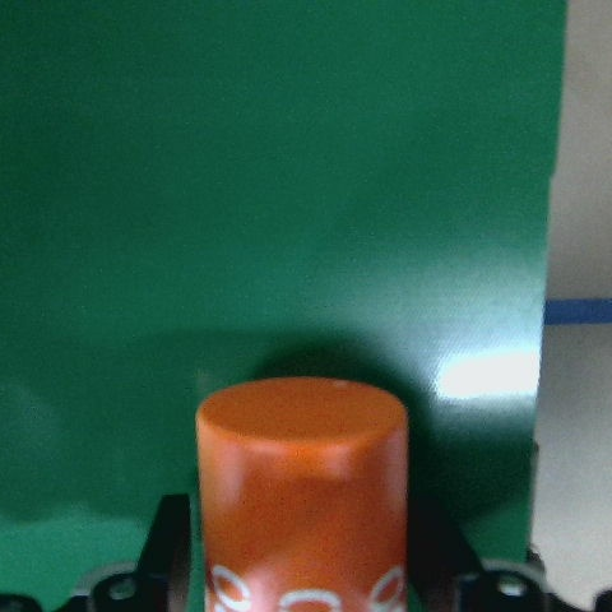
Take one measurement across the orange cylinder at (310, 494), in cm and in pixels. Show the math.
True size ≈ 4.3 cm
Endpoints: (200, 494), (406, 494)
Size in pixels = 406 − 200 = 206 px
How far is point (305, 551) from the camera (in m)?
0.114
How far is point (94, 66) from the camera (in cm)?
13.4
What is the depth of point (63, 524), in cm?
15.3
